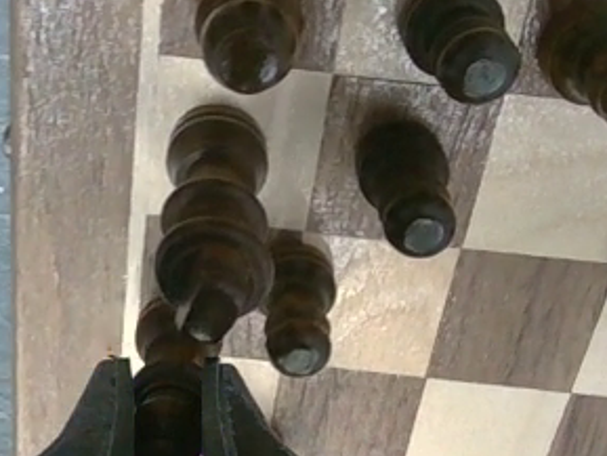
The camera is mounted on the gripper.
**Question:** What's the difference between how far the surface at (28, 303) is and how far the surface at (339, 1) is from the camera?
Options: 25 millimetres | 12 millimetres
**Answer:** 25 millimetres

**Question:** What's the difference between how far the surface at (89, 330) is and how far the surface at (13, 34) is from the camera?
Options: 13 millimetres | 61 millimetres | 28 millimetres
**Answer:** 28 millimetres

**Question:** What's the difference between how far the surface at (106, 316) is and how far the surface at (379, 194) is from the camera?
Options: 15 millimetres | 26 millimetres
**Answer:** 26 millimetres

